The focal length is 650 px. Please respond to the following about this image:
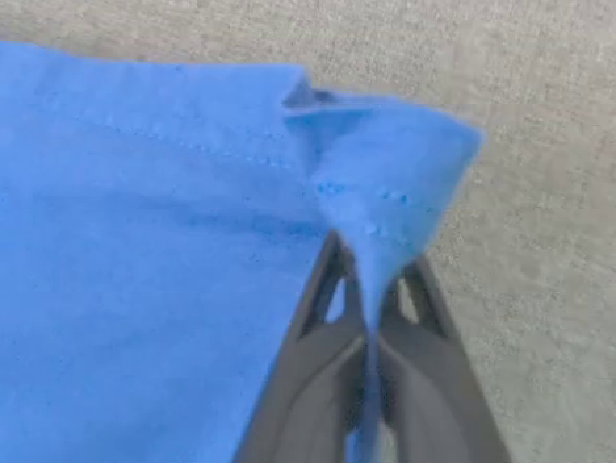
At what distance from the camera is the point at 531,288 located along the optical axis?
0.18 metres

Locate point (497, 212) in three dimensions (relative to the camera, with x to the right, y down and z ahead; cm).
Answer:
(5.3, -0.5, 18.1)

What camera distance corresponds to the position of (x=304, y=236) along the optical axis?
0.585 feet

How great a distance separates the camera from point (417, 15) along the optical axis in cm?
19.6

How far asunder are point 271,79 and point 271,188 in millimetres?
31

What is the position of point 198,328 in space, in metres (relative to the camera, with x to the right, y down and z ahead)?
(-0.028, 0.025, 0.178)

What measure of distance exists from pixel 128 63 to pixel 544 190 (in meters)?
0.13

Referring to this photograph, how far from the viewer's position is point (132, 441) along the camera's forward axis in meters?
0.17

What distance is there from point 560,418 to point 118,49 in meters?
0.17

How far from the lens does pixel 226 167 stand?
0.18m

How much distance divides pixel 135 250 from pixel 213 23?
7.3 centimetres

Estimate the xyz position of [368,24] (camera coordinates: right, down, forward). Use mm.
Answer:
(19, -64, 196)

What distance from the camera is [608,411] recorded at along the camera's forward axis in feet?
0.56

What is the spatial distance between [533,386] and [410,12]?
116 millimetres

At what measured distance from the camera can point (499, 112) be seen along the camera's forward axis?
0.19 m

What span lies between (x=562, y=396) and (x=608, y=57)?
10.2 centimetres

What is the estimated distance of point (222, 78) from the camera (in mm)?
184

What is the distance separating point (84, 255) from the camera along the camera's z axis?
0.605 feet
